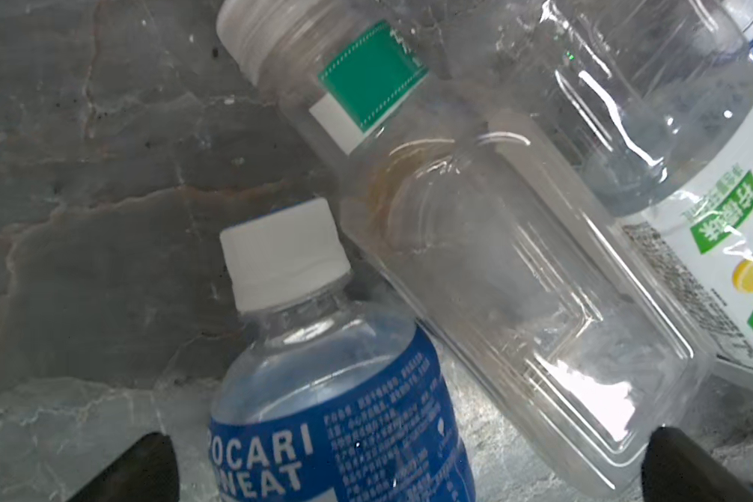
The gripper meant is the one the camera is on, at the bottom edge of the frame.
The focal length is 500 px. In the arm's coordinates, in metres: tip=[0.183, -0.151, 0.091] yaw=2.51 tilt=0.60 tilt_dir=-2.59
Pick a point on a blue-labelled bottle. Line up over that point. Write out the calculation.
Blue-labelled bottle: pixel (336, 447)
Where the gripper would land: (385, 425)
Gap right in the image ≈ -0.011 m
Gap up in the image ≈ -0.003 m
Image right, in the arm's axes = (cos(yaw), sin(yaw)) = (cos(2.51), sin(2.51)) = (-0.807, 0.590)
Image up, in the arm's axes = (-sin(yaw), cos(yaw)) = (-0.590, -0.807)
Move = gap right × image right + gap up × image up = -0.011 × (-0.807, 0.590) + (-0.003) × (-0.590, -0.807) = (0.011, -0.004) m
New position = tip + move = (0.183, -0.151) + (0.011, -0.004) = (0.194, -0.155) m
Distance to move = √(0.011² + (-0.004)²) = 0.012 m
Lined up before moving (within 0.02 m)? 0.012 < 0.02, so yes
